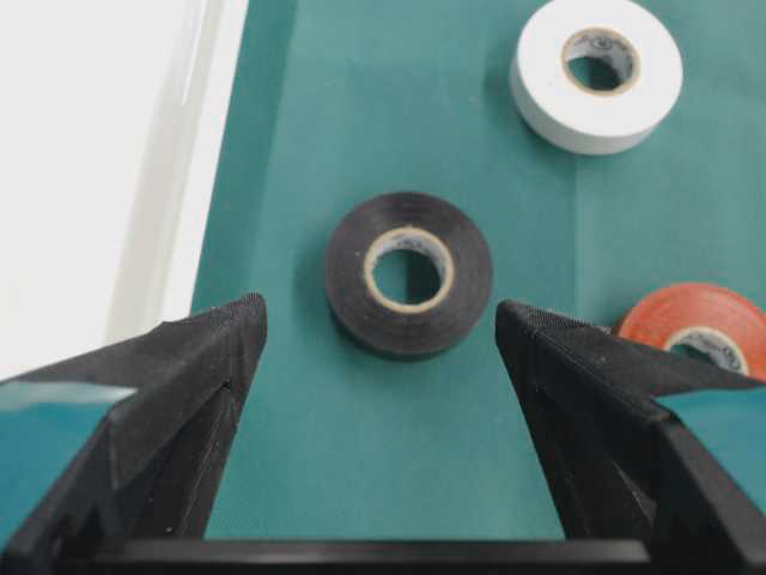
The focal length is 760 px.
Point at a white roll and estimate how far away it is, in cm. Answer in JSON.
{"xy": [587, 120], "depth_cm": 33.8}
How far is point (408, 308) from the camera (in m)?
0.307
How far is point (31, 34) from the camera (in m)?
0.354
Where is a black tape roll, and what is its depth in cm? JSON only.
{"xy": [402, 221], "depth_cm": 31.9}
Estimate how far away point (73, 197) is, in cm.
33.1
